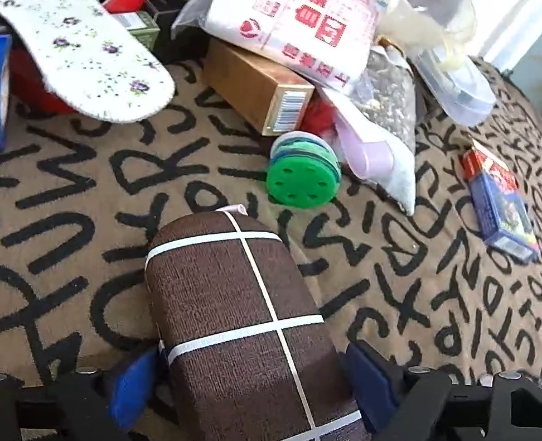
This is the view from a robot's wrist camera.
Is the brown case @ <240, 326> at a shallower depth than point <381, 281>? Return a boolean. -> true
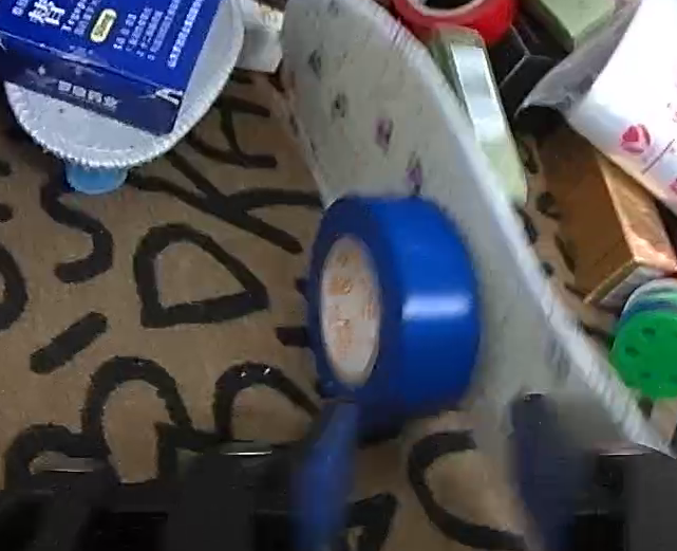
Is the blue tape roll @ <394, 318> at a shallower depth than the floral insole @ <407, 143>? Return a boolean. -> true
